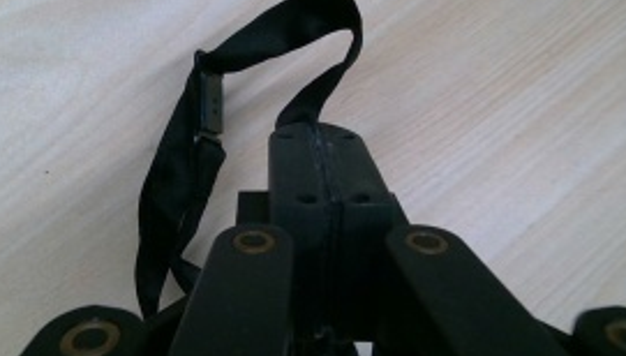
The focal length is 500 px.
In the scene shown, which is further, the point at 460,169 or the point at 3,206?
the point at 460,169

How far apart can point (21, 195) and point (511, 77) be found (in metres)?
0.17

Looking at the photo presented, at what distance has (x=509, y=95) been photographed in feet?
0.60

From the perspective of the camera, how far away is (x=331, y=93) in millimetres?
165

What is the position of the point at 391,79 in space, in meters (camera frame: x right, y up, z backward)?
(0.026, 0.034, -0.173)

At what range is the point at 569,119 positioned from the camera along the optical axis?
0.19 metres

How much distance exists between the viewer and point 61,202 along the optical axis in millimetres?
143

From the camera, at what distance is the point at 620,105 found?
0.19m

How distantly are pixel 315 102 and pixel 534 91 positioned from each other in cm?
8.4

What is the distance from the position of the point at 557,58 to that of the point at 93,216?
17.0 centimetres

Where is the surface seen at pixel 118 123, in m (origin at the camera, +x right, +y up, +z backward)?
(-0.059, 0.017, -0.149)

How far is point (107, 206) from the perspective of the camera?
14.6 centimetres

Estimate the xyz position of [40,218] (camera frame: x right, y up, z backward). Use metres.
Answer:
(-0.080, -0.012, -0.141)

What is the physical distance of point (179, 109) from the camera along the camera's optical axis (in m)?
0.15

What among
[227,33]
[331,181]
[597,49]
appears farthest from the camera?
[597,49]

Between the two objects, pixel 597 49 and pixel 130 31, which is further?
pixel 597 49

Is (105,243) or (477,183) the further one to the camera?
(477,183)

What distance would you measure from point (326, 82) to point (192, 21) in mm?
47

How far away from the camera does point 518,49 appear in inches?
7.31

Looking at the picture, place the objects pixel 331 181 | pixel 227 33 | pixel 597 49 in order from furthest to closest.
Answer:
pixel 597 49 > pixel 227 33 > pixel 331 181

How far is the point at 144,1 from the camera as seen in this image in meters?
0.15

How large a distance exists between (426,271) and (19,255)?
0.12 meters

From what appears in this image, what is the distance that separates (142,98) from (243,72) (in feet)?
0.11
